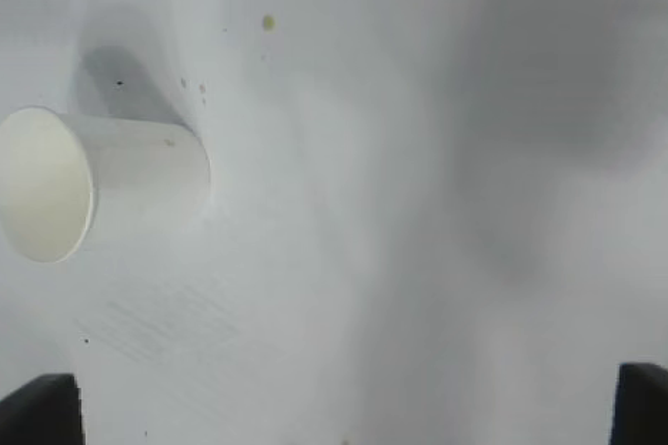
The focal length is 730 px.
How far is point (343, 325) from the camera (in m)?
0.329
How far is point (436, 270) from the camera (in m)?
0.299
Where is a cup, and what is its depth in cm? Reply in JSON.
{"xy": [74, 180], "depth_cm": 30.7}
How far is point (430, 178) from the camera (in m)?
0.295
